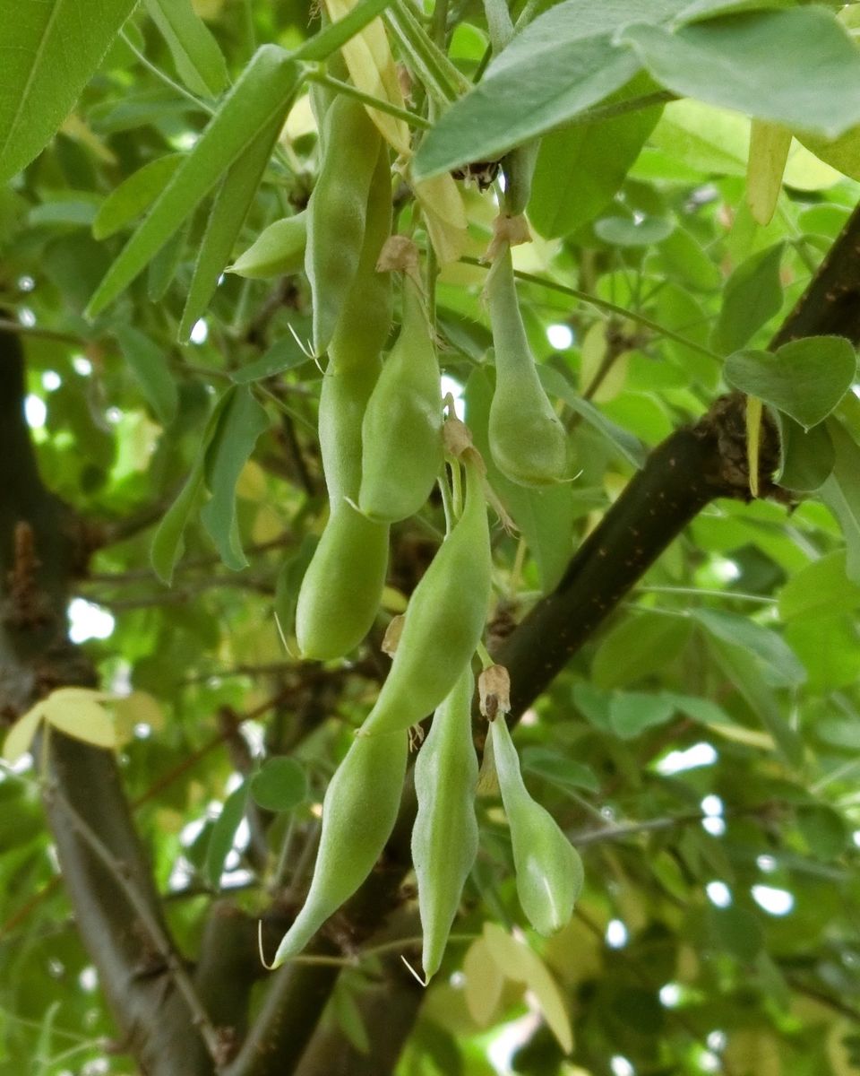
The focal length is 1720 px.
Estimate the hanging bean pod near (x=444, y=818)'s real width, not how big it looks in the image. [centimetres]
0.8 centimetres
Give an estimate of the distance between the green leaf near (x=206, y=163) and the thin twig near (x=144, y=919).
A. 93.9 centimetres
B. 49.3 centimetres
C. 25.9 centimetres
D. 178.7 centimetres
C.
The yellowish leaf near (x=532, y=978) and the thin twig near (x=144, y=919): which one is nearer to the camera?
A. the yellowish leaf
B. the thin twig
A.
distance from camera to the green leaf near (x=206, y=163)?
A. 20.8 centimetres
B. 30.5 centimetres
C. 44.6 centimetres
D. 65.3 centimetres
A.
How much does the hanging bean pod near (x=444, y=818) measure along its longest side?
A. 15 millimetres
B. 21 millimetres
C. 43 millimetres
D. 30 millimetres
C.
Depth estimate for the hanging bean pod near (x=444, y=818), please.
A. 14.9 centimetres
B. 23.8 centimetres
B.
